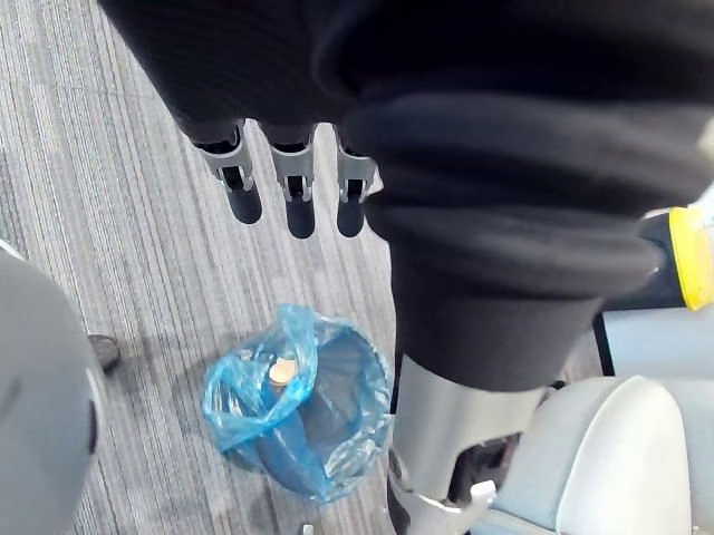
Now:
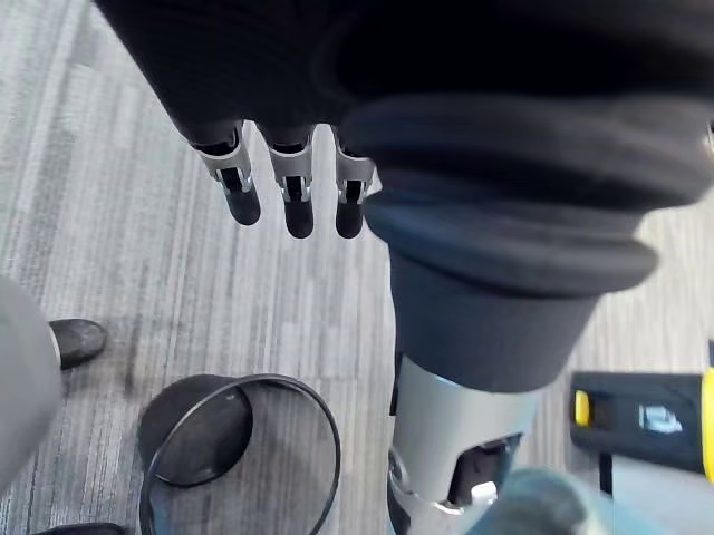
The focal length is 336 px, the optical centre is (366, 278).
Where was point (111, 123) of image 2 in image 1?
[33, 129]
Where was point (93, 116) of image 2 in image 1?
[13, 128]
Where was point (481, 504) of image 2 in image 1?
on the gripper
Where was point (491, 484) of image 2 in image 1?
on the gripper
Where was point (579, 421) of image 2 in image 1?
hidden
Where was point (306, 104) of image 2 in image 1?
on the gripper
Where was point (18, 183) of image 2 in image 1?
out of view
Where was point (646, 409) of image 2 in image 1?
hidden
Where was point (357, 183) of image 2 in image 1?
on the gripper
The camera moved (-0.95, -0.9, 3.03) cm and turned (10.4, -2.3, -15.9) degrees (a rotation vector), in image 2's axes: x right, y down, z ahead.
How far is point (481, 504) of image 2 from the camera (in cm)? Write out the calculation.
In image 1: it moves with the camera, so can't triangulate
Depth ≈ 6.4 cm
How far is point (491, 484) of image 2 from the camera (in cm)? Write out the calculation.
In image 1: it moves with the camera, so can't triangulate
Depth ≈ 6.2 cm
